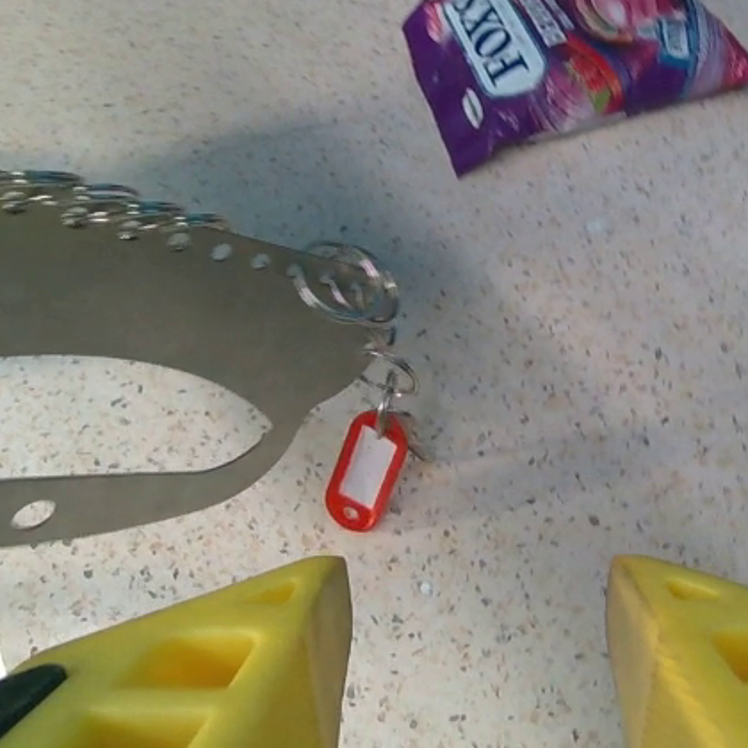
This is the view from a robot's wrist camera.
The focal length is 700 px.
wrist cam up-down from the gripper axis to the snack packet near (593, 40): 5 cm up
the snack packet near (593, 40) lateral side vs the fingertips: right
gripper advance to level with the red-tagged key near (371, 460): 13 cm
sideways alignment to the red-tagged key near (371, 460): 3 cm to the left
forward distance from the gripper tips along the gripper's pointing direction to the snack packet near (593, 40): 31 cm
